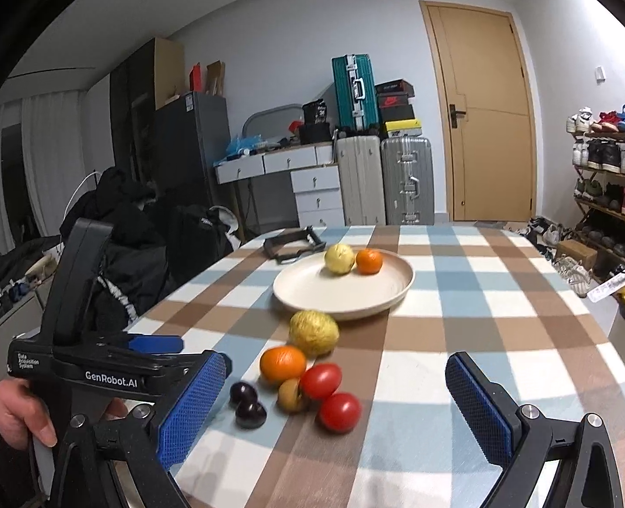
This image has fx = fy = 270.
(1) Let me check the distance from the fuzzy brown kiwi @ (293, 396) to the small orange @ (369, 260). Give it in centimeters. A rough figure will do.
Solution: They're about 27cm apart.
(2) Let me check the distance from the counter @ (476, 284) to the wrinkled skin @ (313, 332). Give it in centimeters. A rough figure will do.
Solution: They're about 27cm apart.
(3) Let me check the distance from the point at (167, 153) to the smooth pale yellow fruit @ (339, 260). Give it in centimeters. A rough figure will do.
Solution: They're about 265cm apart.
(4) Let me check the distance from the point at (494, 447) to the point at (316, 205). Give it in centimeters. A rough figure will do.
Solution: They're about 218cm apart.
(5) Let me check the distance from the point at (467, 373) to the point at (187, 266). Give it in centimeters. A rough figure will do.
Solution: They're about 95cm apart.
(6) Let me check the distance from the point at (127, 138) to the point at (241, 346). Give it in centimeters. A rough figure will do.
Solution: They're about 337cm apart.
